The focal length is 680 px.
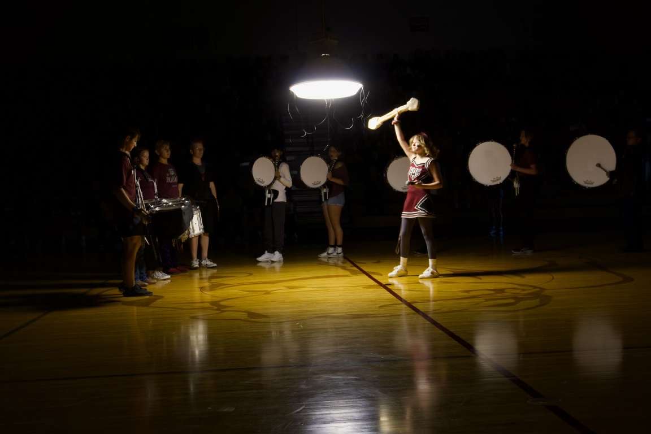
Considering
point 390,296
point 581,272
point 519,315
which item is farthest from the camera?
point 581,272

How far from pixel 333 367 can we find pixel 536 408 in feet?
3.50

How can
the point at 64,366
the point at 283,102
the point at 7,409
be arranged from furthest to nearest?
1. the point at 283,102
2. the point at 64,366
3. the point at 7,409

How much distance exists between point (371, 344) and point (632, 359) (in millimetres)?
1343

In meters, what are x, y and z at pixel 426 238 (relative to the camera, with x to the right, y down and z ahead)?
(0.95, 0.21, 6.41)

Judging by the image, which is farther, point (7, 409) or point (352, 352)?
point (352, 352)

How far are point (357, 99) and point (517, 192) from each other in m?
5.18

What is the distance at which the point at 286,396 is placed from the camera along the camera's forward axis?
292 cm

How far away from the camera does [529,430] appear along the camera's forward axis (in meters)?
2.43

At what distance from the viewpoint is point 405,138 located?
1234cm

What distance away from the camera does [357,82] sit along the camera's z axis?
5.41 m

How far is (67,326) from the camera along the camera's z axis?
15.4 ft

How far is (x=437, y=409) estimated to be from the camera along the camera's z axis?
269cm

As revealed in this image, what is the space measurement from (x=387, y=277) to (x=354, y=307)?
1.67 m

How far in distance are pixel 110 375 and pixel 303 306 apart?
2.04 meters

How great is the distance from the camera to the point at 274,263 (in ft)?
27.2

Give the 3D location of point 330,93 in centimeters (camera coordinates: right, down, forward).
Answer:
(4, -105, 579)

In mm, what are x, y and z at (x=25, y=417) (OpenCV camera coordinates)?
(-1213, 811, 2744)

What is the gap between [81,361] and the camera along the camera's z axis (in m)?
3.68

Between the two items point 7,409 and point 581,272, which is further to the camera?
point 581,272

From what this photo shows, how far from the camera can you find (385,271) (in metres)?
7.15

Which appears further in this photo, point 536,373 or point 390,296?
point 390,296

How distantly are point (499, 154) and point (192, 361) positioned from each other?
17.0ft
